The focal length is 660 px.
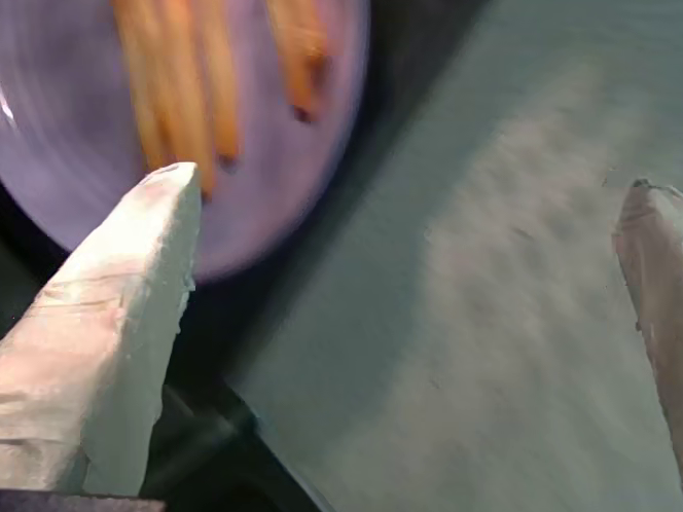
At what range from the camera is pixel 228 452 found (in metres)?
0.36

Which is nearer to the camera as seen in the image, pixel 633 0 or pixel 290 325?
pixel 633 0

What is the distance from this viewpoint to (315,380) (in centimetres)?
35.2

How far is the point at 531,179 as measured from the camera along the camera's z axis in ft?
0.90

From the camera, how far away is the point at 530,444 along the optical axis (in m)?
0.30

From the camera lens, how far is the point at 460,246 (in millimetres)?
294

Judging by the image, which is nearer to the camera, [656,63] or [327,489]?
[656,63]

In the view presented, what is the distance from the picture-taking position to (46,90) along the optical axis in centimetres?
30.1

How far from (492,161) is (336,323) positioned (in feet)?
0.38

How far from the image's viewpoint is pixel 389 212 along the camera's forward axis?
0.31 metres

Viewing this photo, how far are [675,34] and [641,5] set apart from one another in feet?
0.05

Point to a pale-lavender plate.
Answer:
(76,83)

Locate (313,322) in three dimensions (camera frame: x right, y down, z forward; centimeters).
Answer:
(-1.4, 3.4, 34.3)

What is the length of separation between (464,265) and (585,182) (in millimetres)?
64

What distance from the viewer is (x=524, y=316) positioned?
0.29m

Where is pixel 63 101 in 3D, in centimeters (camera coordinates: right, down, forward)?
(-12.7, -7.1, 30.1)

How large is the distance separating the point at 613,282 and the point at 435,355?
88mm
